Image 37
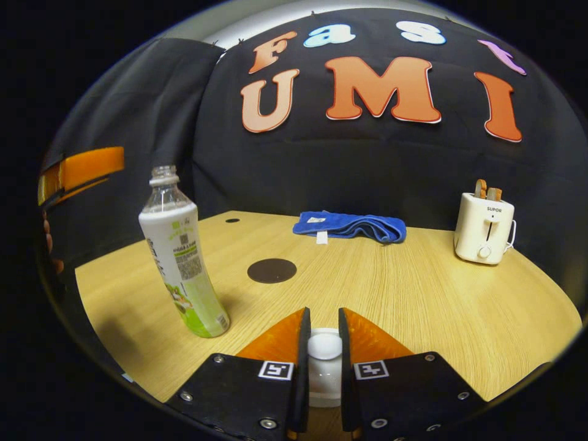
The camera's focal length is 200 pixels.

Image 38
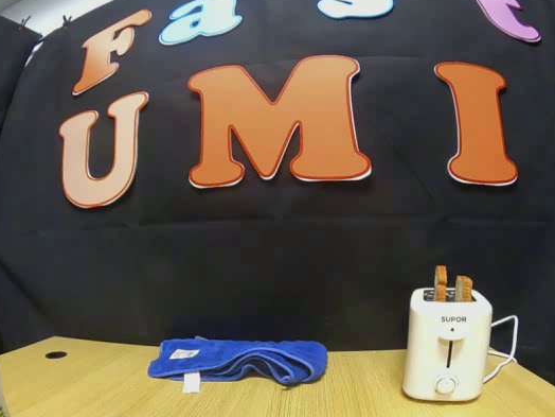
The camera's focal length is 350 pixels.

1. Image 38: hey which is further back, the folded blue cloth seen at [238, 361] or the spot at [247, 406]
folded blue cloth seen at [238, 361]
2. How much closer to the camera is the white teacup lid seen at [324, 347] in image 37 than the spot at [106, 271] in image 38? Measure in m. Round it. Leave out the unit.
0.67
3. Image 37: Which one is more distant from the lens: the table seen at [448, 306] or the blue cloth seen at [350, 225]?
blue cloth
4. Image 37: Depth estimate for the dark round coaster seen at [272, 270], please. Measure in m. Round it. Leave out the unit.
0.38
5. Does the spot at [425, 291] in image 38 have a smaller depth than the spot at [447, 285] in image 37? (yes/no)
No
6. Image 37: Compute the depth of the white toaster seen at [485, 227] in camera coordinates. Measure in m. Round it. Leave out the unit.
0.27
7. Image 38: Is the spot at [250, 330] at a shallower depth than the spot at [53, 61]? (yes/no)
Yes
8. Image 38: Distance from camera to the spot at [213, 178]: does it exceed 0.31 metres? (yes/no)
Yes
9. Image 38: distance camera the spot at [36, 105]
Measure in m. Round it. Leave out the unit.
0.90
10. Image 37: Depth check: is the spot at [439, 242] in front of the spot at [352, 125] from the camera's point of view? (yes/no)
Yes
